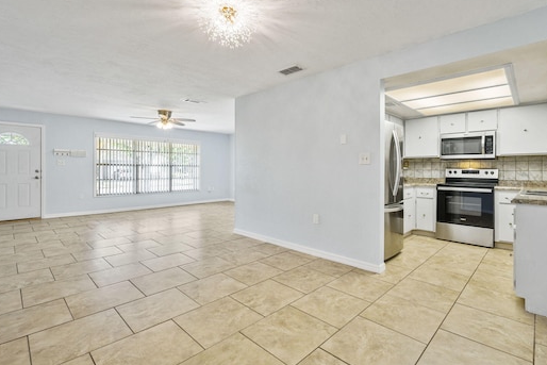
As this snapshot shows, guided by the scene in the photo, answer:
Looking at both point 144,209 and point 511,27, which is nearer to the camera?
point 511,27

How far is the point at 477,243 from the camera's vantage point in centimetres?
393

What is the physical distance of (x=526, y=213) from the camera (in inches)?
83.5

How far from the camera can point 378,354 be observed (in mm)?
1725

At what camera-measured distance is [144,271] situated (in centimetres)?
320

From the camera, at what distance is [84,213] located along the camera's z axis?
703 cm

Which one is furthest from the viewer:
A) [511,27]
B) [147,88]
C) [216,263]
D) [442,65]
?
[147,88]

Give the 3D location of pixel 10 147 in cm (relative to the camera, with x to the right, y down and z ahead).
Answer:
(-542, -75, 605)

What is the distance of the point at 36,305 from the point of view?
2.47 m

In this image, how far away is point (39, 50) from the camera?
301 centimetres

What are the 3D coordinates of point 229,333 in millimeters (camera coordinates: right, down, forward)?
(-296, 1043, 1997)

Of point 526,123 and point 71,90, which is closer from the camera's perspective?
point 526,123

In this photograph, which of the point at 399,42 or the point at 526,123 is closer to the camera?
the point at 399,42

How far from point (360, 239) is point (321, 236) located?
54cm

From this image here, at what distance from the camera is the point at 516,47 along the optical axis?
2.04 meters

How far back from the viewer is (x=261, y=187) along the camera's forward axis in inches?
172

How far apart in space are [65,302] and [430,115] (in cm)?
541

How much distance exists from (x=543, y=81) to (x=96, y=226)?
7.29 meters

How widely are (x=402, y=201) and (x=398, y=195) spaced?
184mm

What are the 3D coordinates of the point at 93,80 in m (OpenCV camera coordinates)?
(-2.54, -1.46, 4.01)

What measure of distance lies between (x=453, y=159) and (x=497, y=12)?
9.83ft

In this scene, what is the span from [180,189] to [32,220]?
3453 mm

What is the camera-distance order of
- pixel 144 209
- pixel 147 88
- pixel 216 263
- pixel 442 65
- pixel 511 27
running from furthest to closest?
pixel 144 209
pixel 147 88
pixel 216 263
pixel 442 65
pixel 511 27
